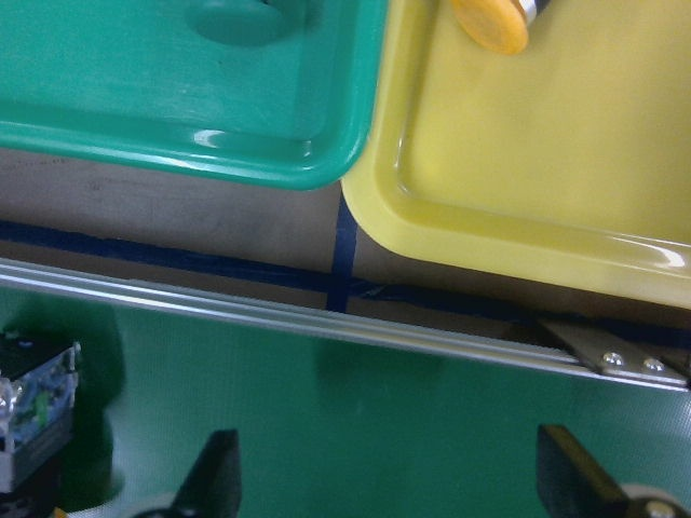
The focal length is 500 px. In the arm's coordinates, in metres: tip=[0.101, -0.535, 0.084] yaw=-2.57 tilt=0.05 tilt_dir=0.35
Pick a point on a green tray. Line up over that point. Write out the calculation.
Green tray: pixel (243, 91)
Going straight down, the gripper lands at: (383, 417)
Error right in the image: about -0.059 m
Error up in the image: about 0.126 m
Image right, in the arm's axes = (cos(yaw), sin(yaw)) = (cos(-2.57), sin(-2.57)) = (-0.841, -0.541)
Image up, in the arm's axes = (-sin(yaw), cos(yaw)) = (0.541, -0.841)
Move = error right * image right + error up * image up = -0.059 * (-0.841, -0.541) + 0.126 * (0.541, -0.841) = (0.118, -0.074) m
New position = tip + move = (0.101, -0.535) + (0.118, -0.074) = (0.219, -0.609) m
Length of the move = sqrt(0.118^2 + (-0.074)^2) = 0.139 m
Already lined up (within 0.02 m)? 0.139 >= 0.02, so no
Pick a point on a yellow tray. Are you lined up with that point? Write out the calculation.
Yellow tray: pixel (536, 164)
Going straight down, the gripper lands at: (383, 417)
Error right in the image: about 0.071 m
Error up in the image: about 0.091 m
Image right, in the arm's axes = (cos(yaw), sin(yaw)) = (cos(-2.57), sin(-2.57)) = (-0.841, -0.541)
Image up, in the arm's axes = (-sin(yaw), cos(yaw)) = (0.541, -0.841)
Move = error right * image right + error up * image up = 0.071 * (-0.841, -0.541) + 0.091 * (0.541, -0.841) = (-0.010, -0.115) m
New position = tip + move = (0.101, -0.535) + (-0.010, -0.115) = (0.091, -0.650) m
Length of the move = sqrt((-0.010)^2 + (-0.115)^2) = 0.115 m
Lined up (within 0.02 m)? 0.115 >= 0.02, so no
